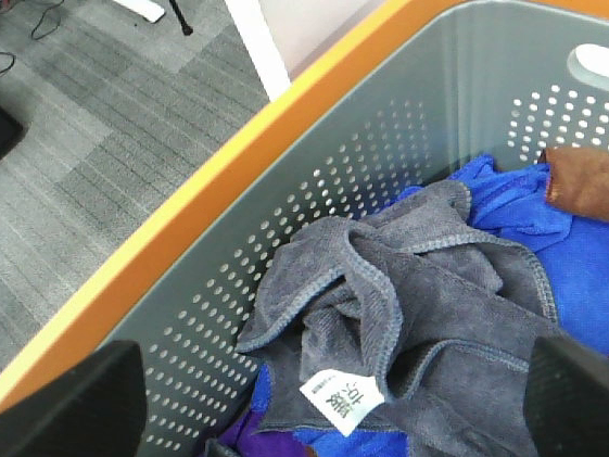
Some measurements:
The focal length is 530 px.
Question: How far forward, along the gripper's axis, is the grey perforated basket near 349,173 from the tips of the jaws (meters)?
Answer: around 0.208m

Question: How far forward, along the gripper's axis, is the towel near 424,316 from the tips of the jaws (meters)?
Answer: around 0.121m

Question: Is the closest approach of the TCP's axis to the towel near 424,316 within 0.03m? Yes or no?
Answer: no

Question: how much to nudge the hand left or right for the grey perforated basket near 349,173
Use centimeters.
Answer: 1.1cm to the right

